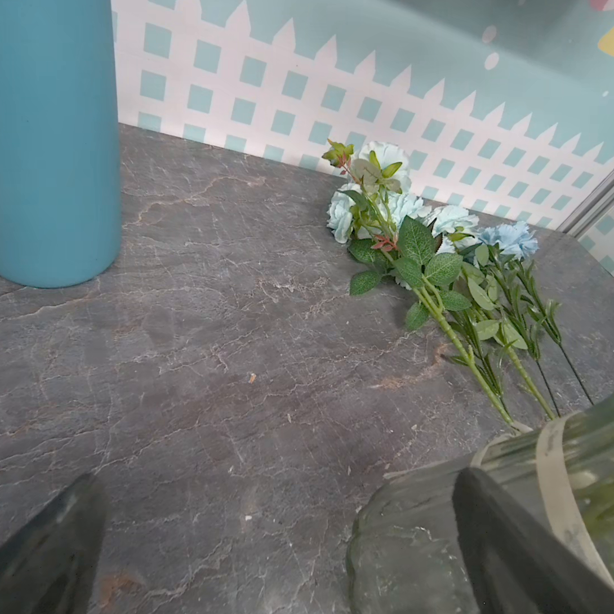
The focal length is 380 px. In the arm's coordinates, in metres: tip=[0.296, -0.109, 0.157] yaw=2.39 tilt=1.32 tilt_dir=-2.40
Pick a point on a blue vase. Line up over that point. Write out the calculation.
Blue vase: at (23, 7)
Going straight down, the gripper lands at: (186, 612)
Error right in the picture ≈ -0.133 m
Error up in the picture ≈ 0.167 m
Picture right, in the arm's axes = (cos(yaw), sin(yaw)) = (cos(2.39), sin(2.39)) = (-0.731, 0.683)
Picture up, in the arm's axes = (-sin(yaw), cos(yaw)) = (-0.683, -0.731)
Move = error right · picture right + error up · picture up = -0.133 · (-0.731, 0.683) + 0.167 · (-0.683, -0.731) = (-0.017, -0.213) m
New position = tip + move = (0.296, -0.109) + (-0.017, -0.213) = (0.279, -0.322) m
Distance to move = √((-0.017)² + (-0.213)²) = 0.214 m
Lined up to begin with (within 0.02 m)? 0.214 ≥ 0.02, so no
